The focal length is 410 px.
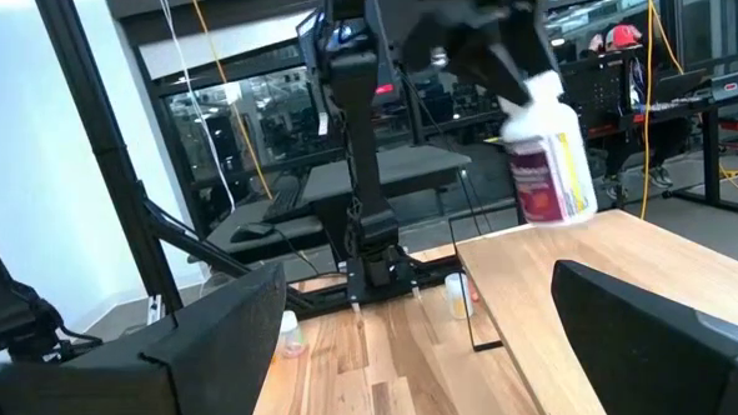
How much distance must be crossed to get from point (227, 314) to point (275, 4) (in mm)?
4406

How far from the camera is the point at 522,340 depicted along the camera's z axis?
0.927ft

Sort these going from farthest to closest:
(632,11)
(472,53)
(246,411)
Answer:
(632,11), (472,53), (246,411)

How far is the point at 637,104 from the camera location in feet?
8.122

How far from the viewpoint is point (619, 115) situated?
2421 mm

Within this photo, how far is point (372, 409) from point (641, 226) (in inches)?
14.00

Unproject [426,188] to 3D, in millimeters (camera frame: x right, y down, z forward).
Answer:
(165, -55, 1151)

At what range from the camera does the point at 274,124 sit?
3858 millimetres

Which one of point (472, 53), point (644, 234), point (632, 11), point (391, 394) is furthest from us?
point (632, 11)

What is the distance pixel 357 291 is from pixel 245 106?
3453mm

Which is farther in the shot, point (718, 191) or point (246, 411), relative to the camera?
point (718, 191)

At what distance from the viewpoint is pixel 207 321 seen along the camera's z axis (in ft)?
0.239

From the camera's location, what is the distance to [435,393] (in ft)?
1.523

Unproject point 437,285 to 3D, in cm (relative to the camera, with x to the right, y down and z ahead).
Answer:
(12.4, 14.0, 72.4)

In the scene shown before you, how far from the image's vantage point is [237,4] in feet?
12.797

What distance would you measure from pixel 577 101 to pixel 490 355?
237.0 cm

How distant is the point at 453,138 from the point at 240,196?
2113 mm

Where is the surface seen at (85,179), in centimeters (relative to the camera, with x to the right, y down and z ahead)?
(-208.0, -20.6, 304.4)

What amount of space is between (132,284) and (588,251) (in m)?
3.635

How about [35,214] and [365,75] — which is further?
[35,214]

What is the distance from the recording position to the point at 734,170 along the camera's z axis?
3.192m

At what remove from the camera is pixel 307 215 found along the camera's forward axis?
4.067 feet

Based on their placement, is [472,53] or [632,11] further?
[632,11]
